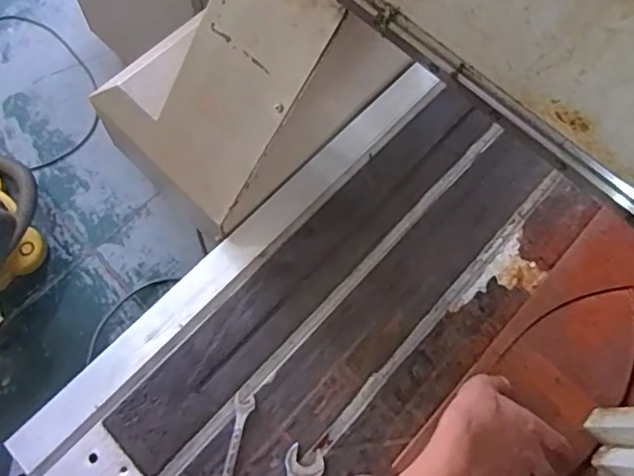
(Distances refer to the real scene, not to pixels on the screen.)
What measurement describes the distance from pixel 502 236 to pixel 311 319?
273 mm

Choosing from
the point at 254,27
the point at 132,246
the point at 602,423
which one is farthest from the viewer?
the point at 132,246

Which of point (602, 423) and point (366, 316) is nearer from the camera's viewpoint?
point (602, 423)

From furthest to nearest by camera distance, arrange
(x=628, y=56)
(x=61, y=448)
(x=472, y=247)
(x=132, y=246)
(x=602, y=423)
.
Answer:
(x=132, y=246) > (x=472, y=247) > (x=61, y=448) > (x=602, y=423) > (x=628, y=56)

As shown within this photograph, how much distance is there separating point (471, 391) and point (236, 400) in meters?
0.26

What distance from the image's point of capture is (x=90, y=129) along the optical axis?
1.51 meters

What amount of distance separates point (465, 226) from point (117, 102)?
18.96 inches

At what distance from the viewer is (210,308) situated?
689mm

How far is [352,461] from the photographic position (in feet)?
2.15

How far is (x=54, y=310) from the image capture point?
1.41m

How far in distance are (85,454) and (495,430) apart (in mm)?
430

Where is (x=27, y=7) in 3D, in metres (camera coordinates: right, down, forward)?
(-0.912, -0.724, 1.660)

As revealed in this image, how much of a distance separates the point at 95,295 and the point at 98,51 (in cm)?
78.2

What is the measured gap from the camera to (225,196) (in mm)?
677

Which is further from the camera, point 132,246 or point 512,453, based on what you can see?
point 132,246

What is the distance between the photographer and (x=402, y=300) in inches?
28.30

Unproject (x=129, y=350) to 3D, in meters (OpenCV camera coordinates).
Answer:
(-0.222, 0.131, 0.676)

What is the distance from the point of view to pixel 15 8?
1637 millimetres

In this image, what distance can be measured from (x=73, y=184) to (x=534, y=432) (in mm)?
1319

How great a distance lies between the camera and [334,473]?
2.129ft

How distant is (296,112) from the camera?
2.416 ft

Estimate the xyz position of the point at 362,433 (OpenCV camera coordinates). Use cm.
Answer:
(5.0, 21.5, 66.6)

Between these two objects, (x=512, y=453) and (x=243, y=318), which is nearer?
(x=512, y=453)
